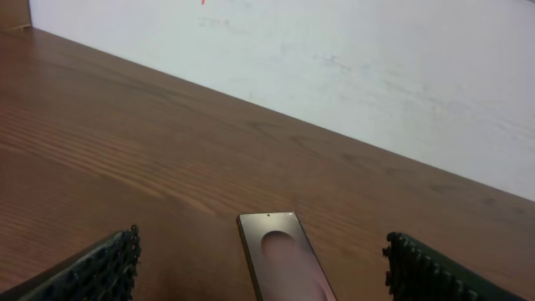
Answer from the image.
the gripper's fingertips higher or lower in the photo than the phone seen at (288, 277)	Higher
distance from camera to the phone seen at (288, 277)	26.6 centimeters
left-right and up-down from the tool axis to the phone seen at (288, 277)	Right 1.9 centimeters, then down 15.6 centimeters
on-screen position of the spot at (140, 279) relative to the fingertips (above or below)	Below
